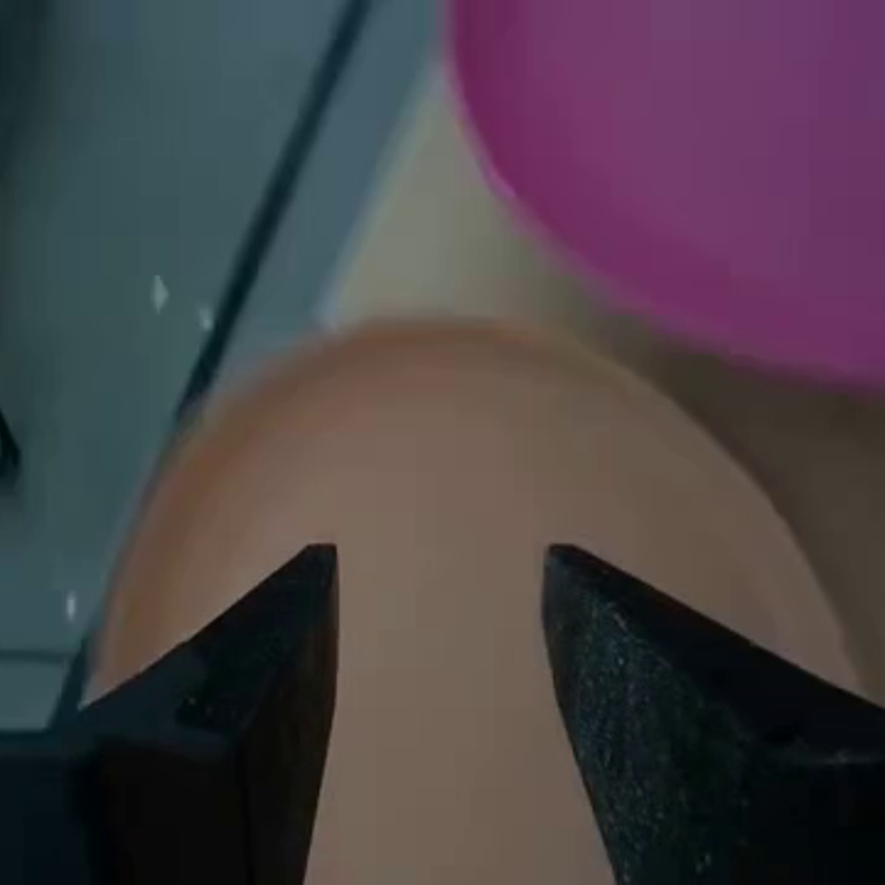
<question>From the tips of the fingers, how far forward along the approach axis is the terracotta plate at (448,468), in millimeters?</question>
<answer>Still 76 mm.</answer>
